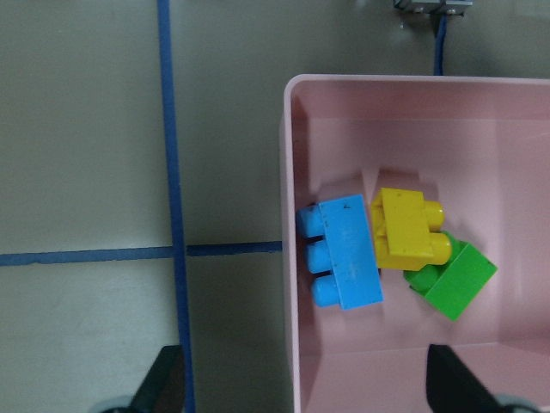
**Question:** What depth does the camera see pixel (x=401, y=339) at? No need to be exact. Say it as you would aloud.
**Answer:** fifteen inches

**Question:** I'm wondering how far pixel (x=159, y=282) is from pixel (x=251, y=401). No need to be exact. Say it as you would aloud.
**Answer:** six inches

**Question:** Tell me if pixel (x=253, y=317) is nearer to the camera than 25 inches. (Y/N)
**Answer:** Y

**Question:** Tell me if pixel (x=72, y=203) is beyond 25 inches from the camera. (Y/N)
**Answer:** N

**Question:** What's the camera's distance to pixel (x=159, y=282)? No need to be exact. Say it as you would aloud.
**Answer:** fifteen inches

